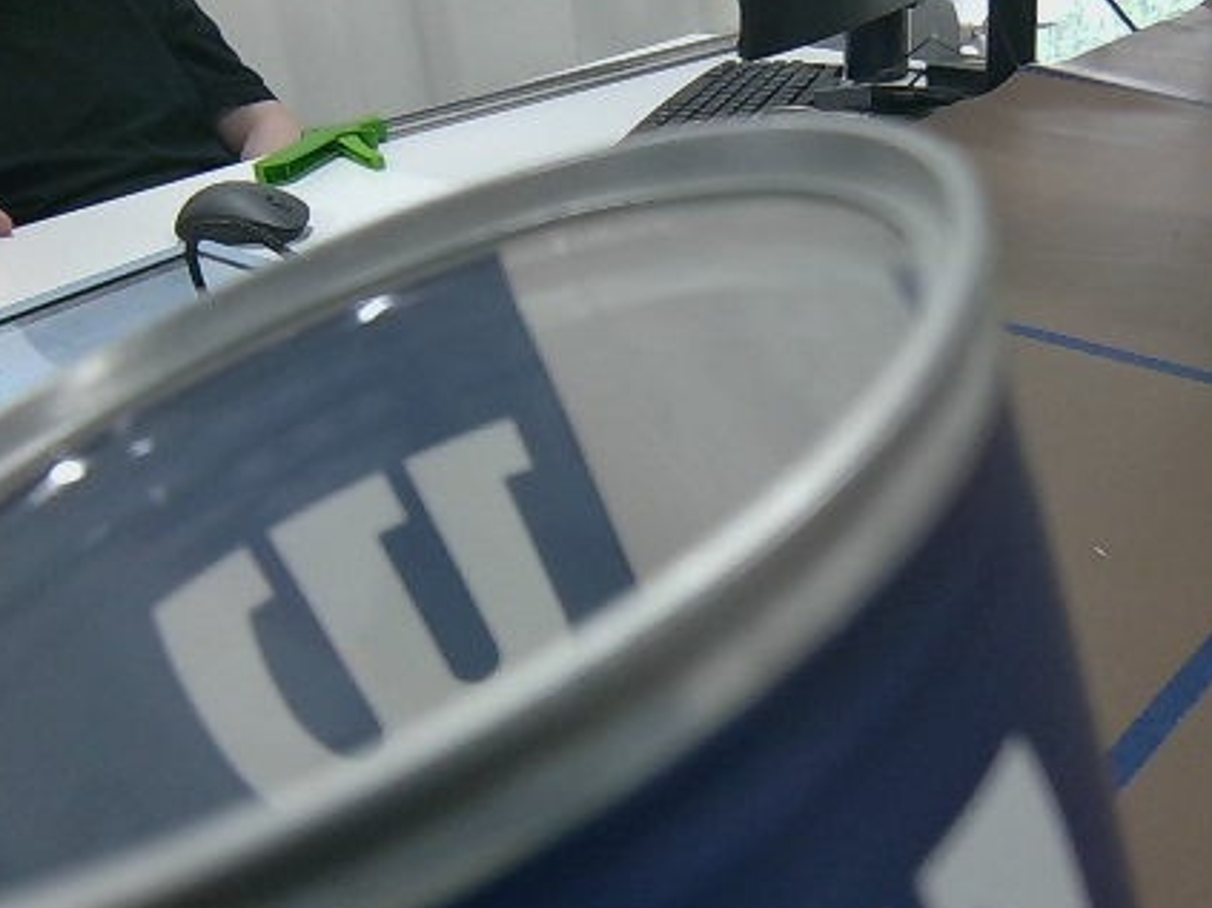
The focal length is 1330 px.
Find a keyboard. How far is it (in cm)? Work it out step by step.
Position in the image: (734, 87)
Endpoints: (667, 98), (838, 75)
Size in pixels = √((838 − 667)² + (98 − 75)²) = 173 px
Physical size ≈ 17.4 cm
Distance = focal length × physical size / size in pixels = 1330 × 17.4 / 173 = 133.8 cm
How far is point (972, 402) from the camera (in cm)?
14.5
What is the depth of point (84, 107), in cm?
143.6
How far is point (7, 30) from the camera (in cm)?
139.7
